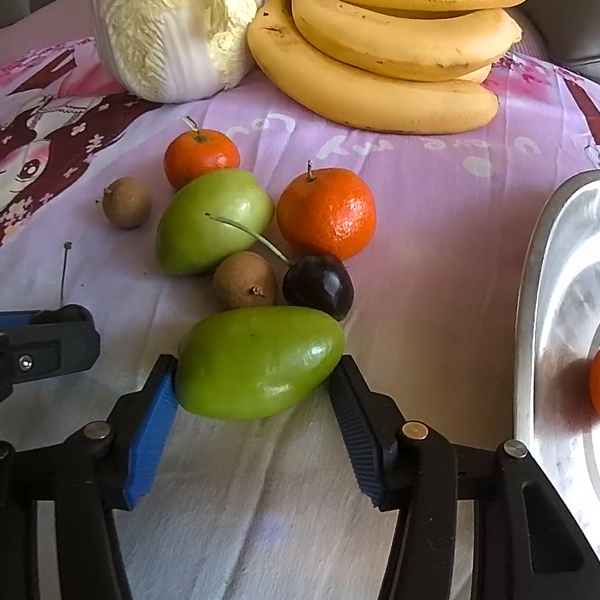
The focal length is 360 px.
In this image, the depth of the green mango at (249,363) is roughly 10.5 cm.
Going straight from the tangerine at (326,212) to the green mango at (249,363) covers 6.3 cm.
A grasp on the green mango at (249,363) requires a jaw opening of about 3.6 cm.
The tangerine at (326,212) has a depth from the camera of 13.0 cm.
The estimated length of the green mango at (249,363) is 5.1 cm.
